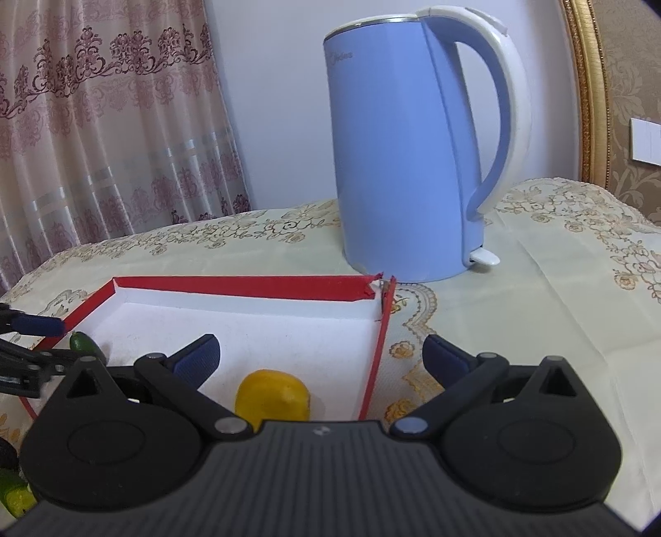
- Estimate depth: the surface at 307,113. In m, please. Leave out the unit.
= 0.985
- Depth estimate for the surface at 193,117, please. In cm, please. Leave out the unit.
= 108.6
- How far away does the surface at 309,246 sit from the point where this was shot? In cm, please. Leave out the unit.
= 36.6
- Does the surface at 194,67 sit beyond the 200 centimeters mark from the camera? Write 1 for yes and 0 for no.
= 0
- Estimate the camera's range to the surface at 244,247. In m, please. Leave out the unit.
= 0.405
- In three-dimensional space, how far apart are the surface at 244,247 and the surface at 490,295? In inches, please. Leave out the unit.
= 12.0
